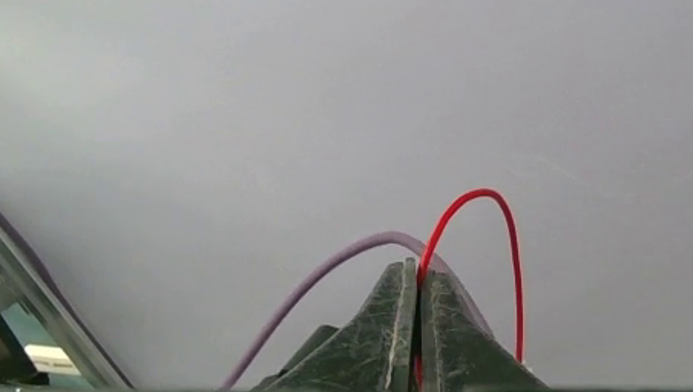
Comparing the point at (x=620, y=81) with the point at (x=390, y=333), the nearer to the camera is the point at (x=390, y=333).
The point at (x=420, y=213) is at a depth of 74 cm.
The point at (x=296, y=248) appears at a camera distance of 76 cm.
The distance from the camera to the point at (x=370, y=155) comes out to 72 cm.
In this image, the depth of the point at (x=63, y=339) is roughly 80 cm.
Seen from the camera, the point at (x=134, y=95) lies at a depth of 72 cm.
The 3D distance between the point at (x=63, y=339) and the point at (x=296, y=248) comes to 29 cm.
